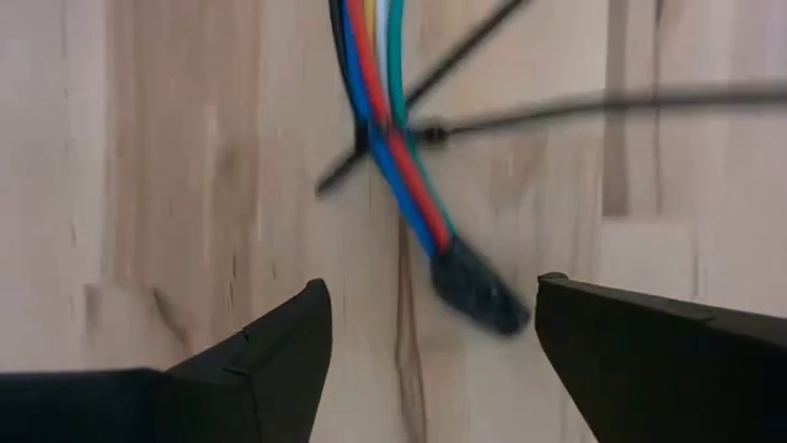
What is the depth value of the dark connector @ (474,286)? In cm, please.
13.5
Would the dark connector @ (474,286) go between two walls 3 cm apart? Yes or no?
yes
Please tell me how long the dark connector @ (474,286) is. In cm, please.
3.9
